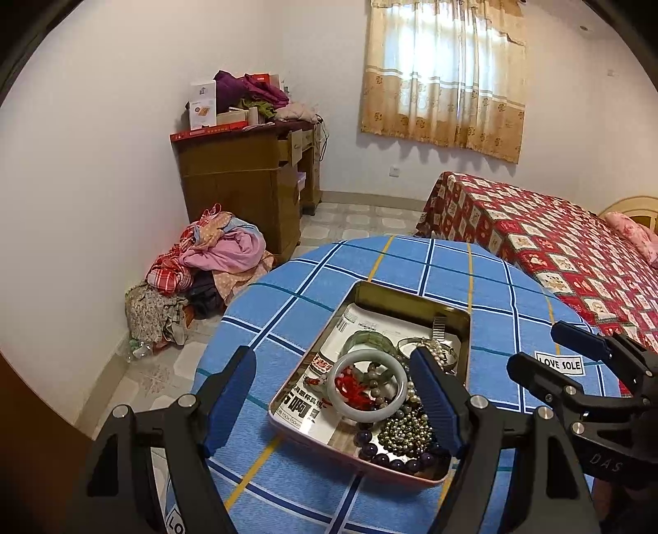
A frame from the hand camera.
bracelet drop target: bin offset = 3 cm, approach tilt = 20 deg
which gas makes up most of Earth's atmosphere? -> Nitrogen makes up most of Earth's atmosphere.
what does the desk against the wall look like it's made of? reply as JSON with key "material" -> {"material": "wood"}
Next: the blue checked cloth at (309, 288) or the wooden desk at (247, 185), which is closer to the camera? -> blue checked cloth
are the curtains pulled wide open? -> No, they're drawn across the window.
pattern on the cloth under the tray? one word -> plaid
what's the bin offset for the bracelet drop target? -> The bin offset is 3 cm.
